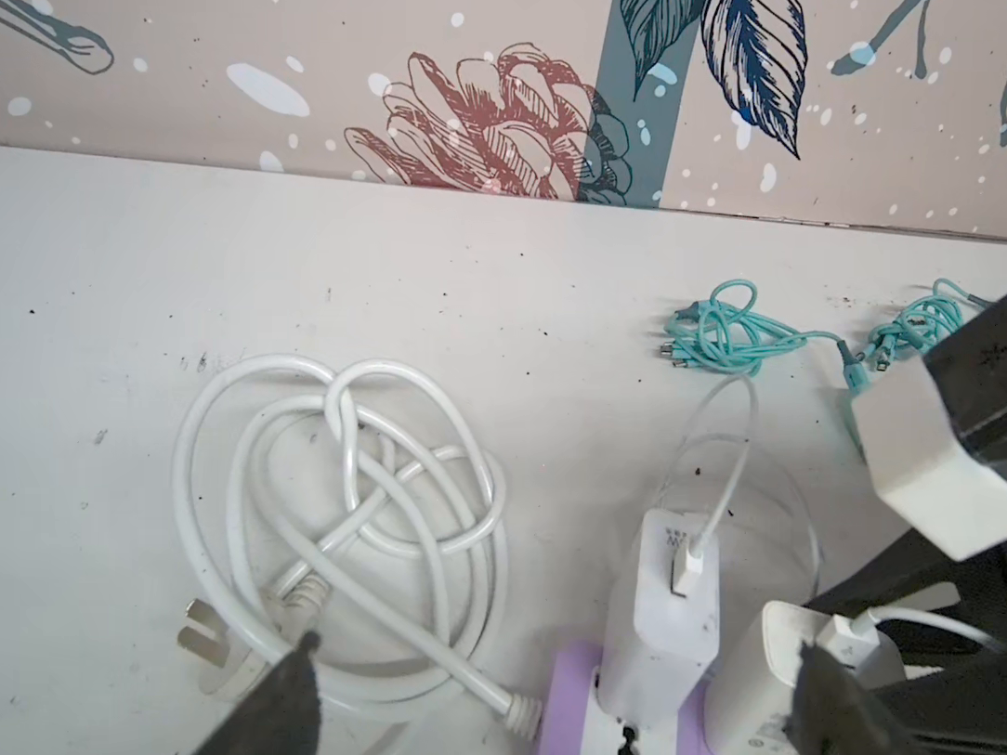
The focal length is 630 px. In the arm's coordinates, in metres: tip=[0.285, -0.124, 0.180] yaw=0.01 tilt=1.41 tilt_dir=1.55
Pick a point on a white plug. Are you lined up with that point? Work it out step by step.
White plug: at (662, 627)
Going straight down, the gripper lands: below the image
Error right in the image ≈ 0.054 m
Error up in the image ≈ 0.060 m
Image right, in the arm's axes = (cos(yaw), sin(yaw)) = (cos(0.01), sin(0.01)) = (1.000, 0.010)
Image up, in the arm's axes = (-sin(yaw), cos(yaw)) = (-0.010, 1.000)
Move = error right · image right + error up · image up = 0.054 · (1.000, 0.010) + 0.060 · (-0.010, 1.000) = (0.053, 0.061) m
Goal = tip + move = (0.285, -0.124) + (0.053, 0.061) = (0.338, -0.063) m
Length of the move = √(0.053² + 0.061²) = 0.081 m
Lined up (within 0.02 m)? 0.081 ≥ 0.02, so no
